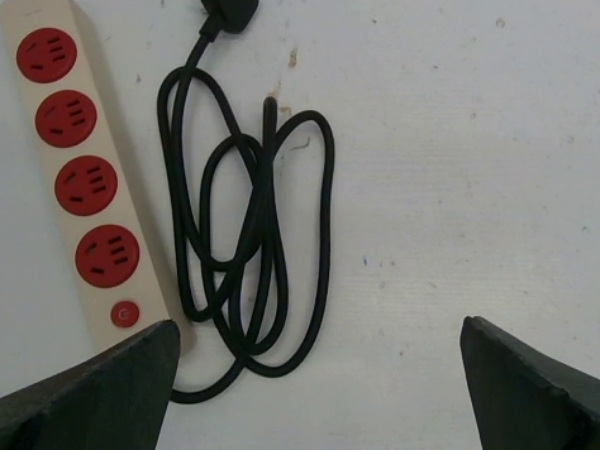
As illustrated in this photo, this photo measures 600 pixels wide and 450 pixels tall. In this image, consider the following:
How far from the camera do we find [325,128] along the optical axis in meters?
0.34

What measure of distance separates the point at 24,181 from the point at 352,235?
0.702ft

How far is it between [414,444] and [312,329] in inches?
3.75

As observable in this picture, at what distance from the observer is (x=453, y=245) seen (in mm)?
325

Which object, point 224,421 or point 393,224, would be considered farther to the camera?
point 393,224

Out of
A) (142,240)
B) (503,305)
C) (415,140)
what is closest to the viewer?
(142,240)

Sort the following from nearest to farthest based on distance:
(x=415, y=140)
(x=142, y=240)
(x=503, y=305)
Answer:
(x=142, y=240) → (x=503, y=305) → (x=415, y=140)

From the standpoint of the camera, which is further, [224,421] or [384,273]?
[384,273]

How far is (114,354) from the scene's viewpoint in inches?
4.61

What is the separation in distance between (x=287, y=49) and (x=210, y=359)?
220 mm

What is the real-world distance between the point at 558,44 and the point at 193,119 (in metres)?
0.28

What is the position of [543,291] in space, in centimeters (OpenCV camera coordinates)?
(16.5, 4.5, 31.7)

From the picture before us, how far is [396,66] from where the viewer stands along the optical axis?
0.36 m

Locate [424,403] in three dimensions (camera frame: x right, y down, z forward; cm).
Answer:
(7.8, 11.2, 29.9)

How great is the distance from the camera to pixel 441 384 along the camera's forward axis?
0.989 ft

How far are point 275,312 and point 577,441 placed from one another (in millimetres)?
245

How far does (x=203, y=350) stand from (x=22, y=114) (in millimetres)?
199

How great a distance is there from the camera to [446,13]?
14.59 inches

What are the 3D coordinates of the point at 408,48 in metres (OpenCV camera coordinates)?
(0.080, -0.130, 0.362)

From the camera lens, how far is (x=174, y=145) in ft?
1.08

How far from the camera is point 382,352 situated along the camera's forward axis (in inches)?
12.08

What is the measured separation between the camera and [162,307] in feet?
0.92

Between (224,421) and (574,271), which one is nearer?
(224,421)
